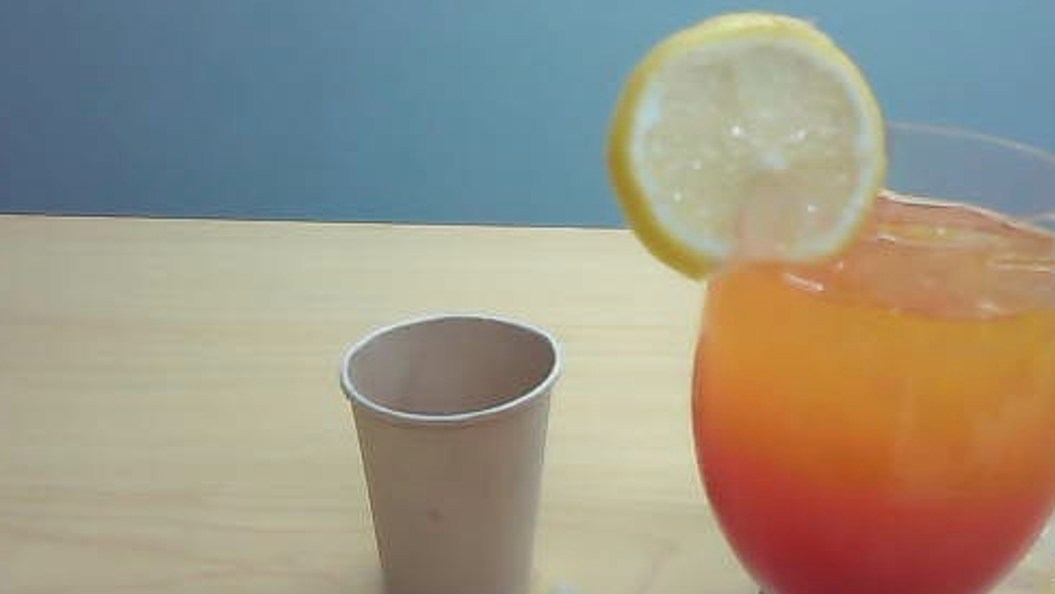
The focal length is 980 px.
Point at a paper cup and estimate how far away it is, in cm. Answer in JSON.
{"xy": [451, 467], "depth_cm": 31.3}
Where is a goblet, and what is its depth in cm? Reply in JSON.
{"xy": [893, 425], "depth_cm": 17.0}
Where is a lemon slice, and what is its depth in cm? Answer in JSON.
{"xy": [746, 144], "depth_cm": 18.2}
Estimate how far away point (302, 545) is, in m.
0.390
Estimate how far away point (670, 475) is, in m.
0.443
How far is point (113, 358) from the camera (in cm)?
52.7
